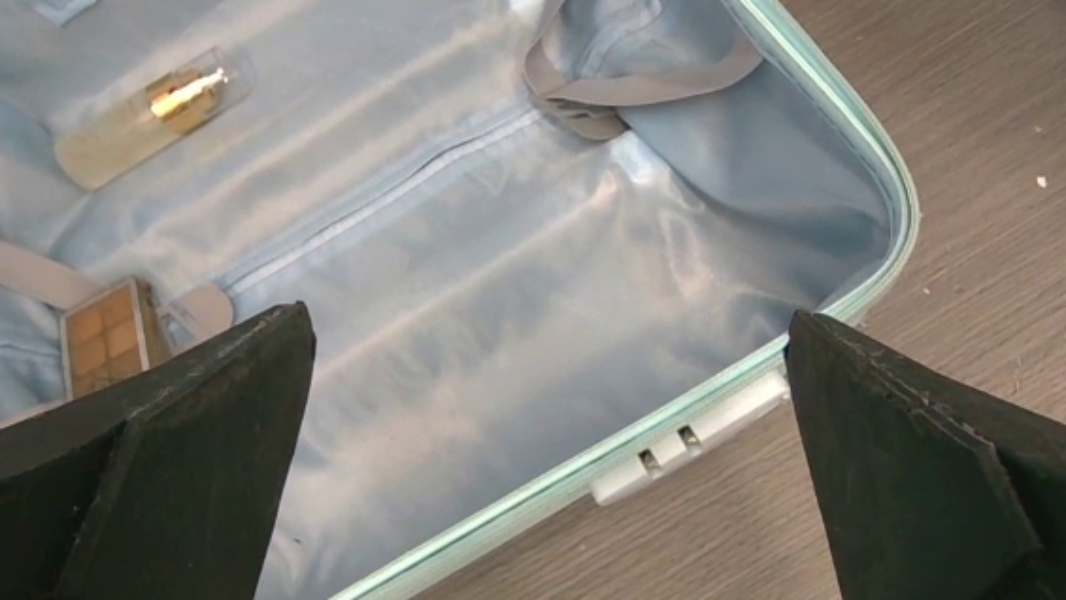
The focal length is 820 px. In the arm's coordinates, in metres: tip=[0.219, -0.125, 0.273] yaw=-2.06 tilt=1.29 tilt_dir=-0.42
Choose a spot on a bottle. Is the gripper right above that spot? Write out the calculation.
Bottle: at (182, 100)
Where the gripper would land: (645, 441)
Offset right in the image ~ -0.292 m
Offset up in the image ~ 0.229 m
Image right, in the arm's axes = (cos(yaw), sin(yaw)) = (cos(-2.06), sin(-2.06)) = (-0.470, -0.883)
Image up, in the arm's axes = (-sin(yaw), cos(yaw)) = (0.883, -0.470)
Move = offset right * image right + offset up * image up = -0.292 * (-0.470, -0.883) + 0.229 * (0.883, -0.470) = (0.339, 0.150) m
Goal = tip + move = (0.219, -0.125) + (0.339, 0.150) = (0.558, 0.025) m
Distance to move = sqrt(0.339**2 + 0.150**2) = 0.371 m
Lined up (within 0.02 m)? 0.371 >= 0.02, so no
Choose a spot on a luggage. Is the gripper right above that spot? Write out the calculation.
Luggage: at (470, 114)
Where the gripper would land: (645, 441)
Offset right in the image ~ -0.108 m
Offset up in the image ~ 0.204 m
Image right, in the arm's axes = (cos(yaw), sin(yaw)) = (cos(-2.06), sin(-2.06)) = (-0.470, -0.883)
Image up, in the arm's axes = (-sin(yaw), cos(yaw)) = (0.883, -0.470)
Move = offset right * image right + offset up * image up = -0.108 * (-0.470, -0.883) + 0.204 * (0.883, -0.470) = (0.231, -0.001) m
Goal = tip + move = (0.219, -0.125) + (0.231, -0.001) = (0.450, -0.126) m
Distance to move = sqrt(0.231**2 + (-0.001)**2) = 0.231 m
Lined up (within 0.02 m)? 0.231 >= 0.02, so no
